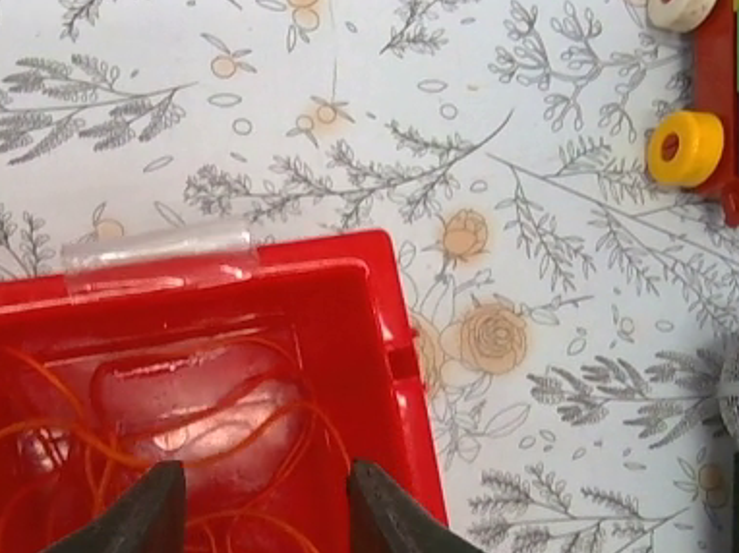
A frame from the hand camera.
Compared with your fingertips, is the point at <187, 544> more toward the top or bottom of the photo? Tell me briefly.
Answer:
The point at <187, 544> is nearer the bottom of the photo than the fingertips.
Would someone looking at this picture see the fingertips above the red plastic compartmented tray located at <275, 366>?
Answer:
No.
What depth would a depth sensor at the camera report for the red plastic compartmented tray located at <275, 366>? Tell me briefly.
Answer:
Approximately 260 mm.
